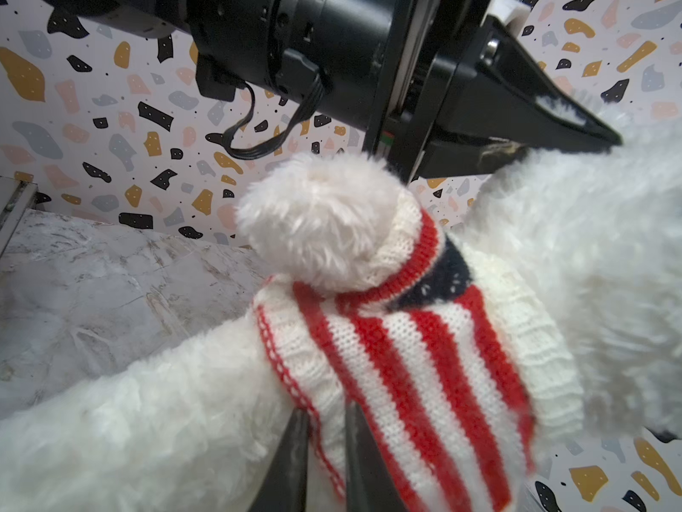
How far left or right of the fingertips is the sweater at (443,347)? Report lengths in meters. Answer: About 0.039 meters right, I think.
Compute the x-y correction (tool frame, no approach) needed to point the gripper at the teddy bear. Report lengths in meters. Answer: Slide 0.071 meters right and 0.025 meters up.
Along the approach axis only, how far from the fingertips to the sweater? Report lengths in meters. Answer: Looks like 0.009 meters.
